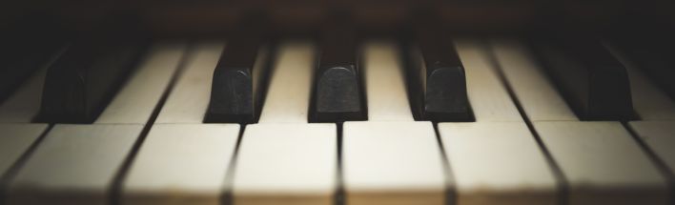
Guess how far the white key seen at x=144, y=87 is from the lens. Approx. 31.5cm
